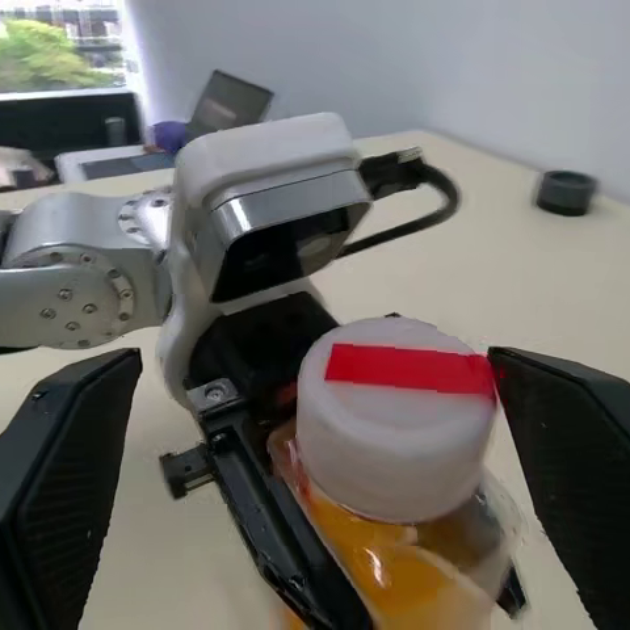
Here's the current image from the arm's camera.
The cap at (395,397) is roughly 0.036m across.
